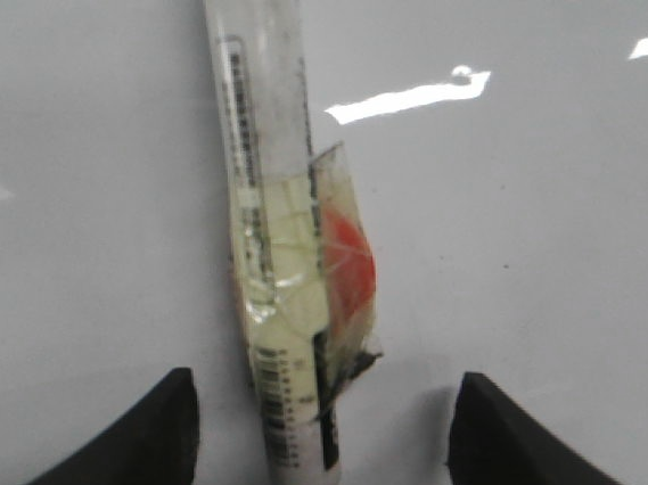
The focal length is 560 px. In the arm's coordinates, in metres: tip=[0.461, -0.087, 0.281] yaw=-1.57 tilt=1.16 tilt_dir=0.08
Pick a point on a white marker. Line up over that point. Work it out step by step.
White marker: at (276, 262)
Going straight down, the gripper lands at: (325, 409)
Gap right in the image ≈ -0.004 m
Gap up in the image ≈ 0.008 m
Image right, in the arm's axes = (cos(yaw), sin(yaw)) = (cos(-1.57), sin(-1.57)) = (0.001, -1.000)
Image up, in the arm's axes = (-sin(yaw), cos(yaw)) = (1.000, 0.001)
Move = gap right × image right + gap up × image up = -0.004 × (0.001, -1.000) + 0.008 × (1.000, 0.001) = (0.008, 0.004) m
New position = tip + move = (0.461, -0.087) + (0.008, 0.004) = (0.469, -0.083) m
Length of the move = √(0.008² + 0.004²) = 0.009 m
Lined up before moving (within 0.02 m)? 0.009 < 0.02, so yes
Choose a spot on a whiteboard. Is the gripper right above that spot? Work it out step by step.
Whiteboard: at (555, 228)
Going straight down, the gripper lands at: (325, 409)
Gap right in the image ≈ 0.053 m
Gap up in the image ≈ 0.034 m
Image right, in the arm's axes = (cos(yaw), sin(yaw)) = (cos(-1.57), sin(-1.57)) = (0.001, -1.000)
Image up, in the arm's axes = (-sin(yaw), cos(yaw)) = (1.000, 0.001)
Move = gap right × image right + gap up × image up = 0.053 × (0.001, -1.000) + 0.034 × (1.000, 0.001) = (0.034, -0.053) m
New position = tip + move = (0.461, -0.087) + (0.034, -0.053) = (0.495, -0.140) m
Length of the move = √(0.034² + (-0.053)²) = 0.063 m
Lined up (within 0.02 m)? 0.063 ≥ 0.02, so no
